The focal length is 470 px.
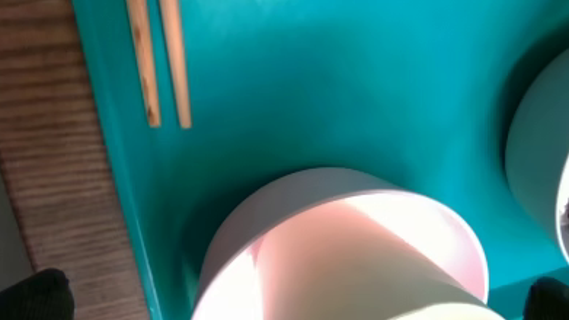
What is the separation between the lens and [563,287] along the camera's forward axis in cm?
8.6

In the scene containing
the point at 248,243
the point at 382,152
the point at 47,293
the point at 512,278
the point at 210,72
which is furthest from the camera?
the point at 512,278

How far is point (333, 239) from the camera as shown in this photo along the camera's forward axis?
16.5 centimetres

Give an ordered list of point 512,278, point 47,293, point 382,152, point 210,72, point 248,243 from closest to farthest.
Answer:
point 47,293 → point 248,243 → point 210,72 → point 382,152 → point 512,278

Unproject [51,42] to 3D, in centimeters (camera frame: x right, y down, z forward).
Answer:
(-7.9, -4.0, 16.0)

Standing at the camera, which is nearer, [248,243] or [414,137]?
[248,243]

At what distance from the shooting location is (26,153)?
6.80 inches

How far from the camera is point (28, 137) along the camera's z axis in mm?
171

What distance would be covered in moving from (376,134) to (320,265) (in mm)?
73

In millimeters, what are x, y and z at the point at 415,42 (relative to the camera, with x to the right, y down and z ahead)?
(55, -49, 192)

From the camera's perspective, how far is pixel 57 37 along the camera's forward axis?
16.0cm

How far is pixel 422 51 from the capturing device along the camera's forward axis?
0.20m

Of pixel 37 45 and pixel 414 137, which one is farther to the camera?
pixel 414 137

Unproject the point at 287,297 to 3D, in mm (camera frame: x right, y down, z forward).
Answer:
(1, 43, 153)

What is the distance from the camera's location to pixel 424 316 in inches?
4.99

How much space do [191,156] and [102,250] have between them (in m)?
0.05

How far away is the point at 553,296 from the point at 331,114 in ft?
0.40

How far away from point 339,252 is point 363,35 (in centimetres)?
8.6

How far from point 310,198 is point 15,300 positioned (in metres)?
0.10

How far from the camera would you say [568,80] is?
0.19m

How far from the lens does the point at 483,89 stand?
0.688 feet

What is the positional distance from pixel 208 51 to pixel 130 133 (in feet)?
0.13

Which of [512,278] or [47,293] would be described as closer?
[47,293]
